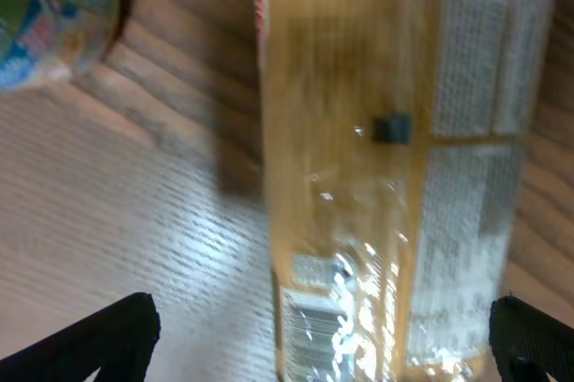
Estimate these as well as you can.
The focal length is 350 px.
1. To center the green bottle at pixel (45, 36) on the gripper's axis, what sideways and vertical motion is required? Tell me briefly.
Approximately 3 inches to the left and 3 inches up.
